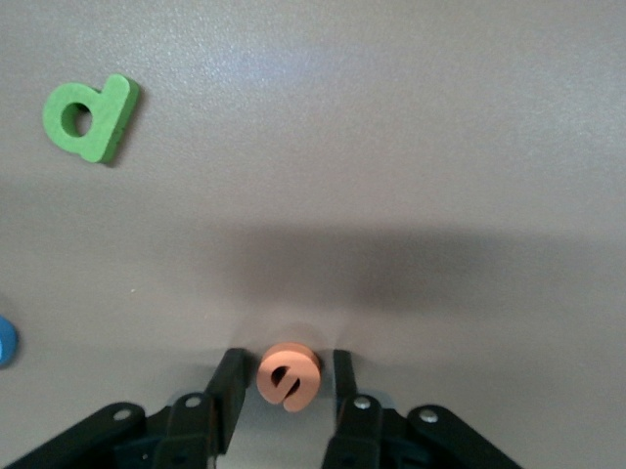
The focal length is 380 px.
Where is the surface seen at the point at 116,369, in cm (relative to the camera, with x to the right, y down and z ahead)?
(-8.3, 5.6, 15.6)

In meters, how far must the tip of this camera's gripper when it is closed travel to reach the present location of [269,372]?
0.018

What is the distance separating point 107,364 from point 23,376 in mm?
36

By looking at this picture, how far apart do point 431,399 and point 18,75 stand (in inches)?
7.97

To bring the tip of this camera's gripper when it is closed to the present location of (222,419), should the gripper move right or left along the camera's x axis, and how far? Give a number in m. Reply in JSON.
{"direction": "left", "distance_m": 0.019}

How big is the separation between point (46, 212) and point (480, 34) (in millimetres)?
174

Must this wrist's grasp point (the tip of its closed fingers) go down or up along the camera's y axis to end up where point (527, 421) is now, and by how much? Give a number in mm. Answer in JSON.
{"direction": "down", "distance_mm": 19}

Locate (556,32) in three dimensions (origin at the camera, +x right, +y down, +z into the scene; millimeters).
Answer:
(85, -72, 132)

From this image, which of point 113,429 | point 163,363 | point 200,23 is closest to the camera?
point 113,429

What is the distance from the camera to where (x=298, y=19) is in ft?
0.431

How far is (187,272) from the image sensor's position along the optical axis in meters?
0.149

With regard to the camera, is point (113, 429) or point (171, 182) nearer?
point (113, 429)

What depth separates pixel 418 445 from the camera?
0.103m

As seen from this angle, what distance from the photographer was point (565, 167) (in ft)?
0.461

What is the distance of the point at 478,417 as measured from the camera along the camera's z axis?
15.9 centimetres

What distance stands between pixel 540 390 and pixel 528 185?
0.284ft

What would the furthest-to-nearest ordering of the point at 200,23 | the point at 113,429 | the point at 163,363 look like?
the point at 163,363 → the point at 200,23 → the point at 113,429

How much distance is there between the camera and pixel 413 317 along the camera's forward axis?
152 millimetres

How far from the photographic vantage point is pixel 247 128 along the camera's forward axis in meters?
0.138

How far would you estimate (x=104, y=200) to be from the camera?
14.3 centimetres

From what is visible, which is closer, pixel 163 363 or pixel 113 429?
pixel 113 429

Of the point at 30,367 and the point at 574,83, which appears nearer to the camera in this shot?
the point at 574,83

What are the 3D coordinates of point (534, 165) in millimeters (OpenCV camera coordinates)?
(82, -26, 140)

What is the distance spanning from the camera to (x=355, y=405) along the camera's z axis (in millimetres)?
115

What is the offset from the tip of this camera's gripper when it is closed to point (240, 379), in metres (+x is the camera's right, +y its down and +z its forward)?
(-0.019, -0.004, -0.016)

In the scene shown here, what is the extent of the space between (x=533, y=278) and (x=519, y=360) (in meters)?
0.035

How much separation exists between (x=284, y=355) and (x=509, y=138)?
118mm
